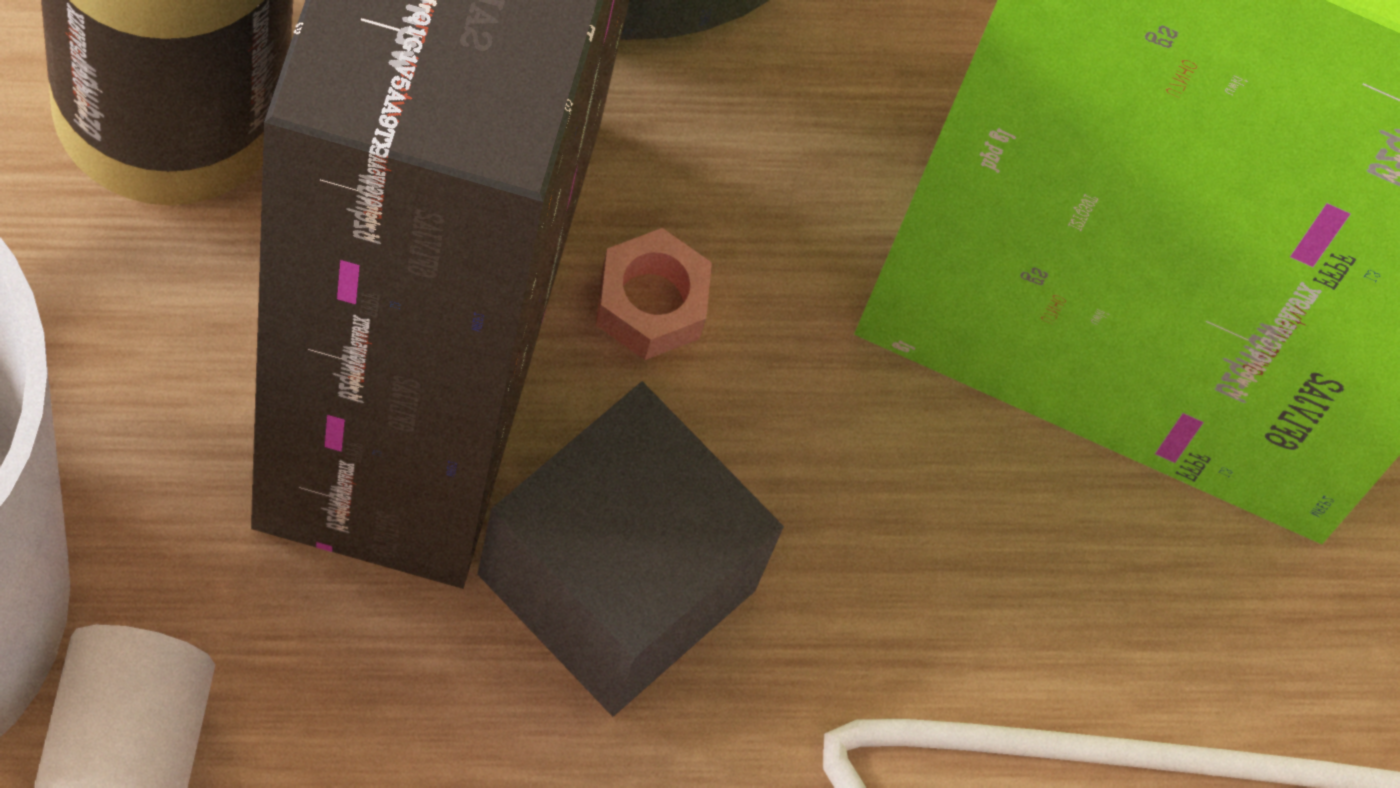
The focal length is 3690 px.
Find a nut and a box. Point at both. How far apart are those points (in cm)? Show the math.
Nut: at (665, 264), depth ≈ 67.6 cm
Box: at (413, 260), depth ≈ 52.8 cm
Offset across the image ≈ 3.5 cm
Depth offset = 67.6 - 52.8 = 14.8 cm
Distance = sqrt(offset across the image^2 + depth offset^2) = sqrt(3.5^2 + 14.8^2) = 15.2 cm
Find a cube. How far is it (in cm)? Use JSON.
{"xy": [627, 547], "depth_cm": 62.4}
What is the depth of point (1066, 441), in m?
0.680
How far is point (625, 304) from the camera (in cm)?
66.8
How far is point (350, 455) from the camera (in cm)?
60.7
